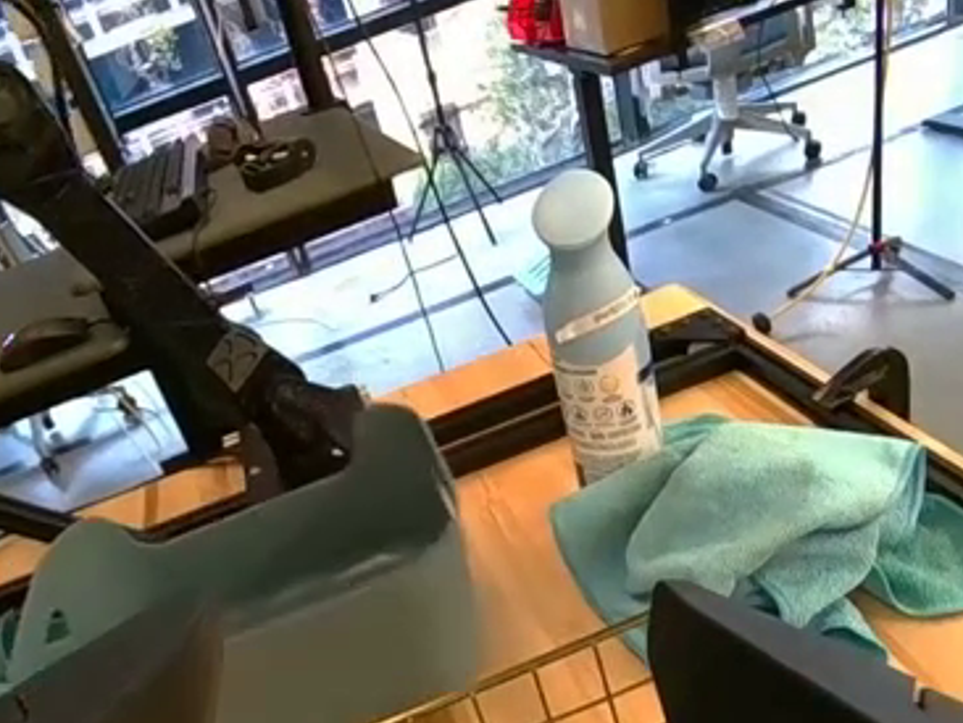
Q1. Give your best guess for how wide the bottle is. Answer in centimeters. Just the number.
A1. 5.8

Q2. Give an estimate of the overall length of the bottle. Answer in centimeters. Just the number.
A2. 18.2

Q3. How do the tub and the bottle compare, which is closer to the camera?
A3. bottle

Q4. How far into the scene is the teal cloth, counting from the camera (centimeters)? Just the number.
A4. 46.2

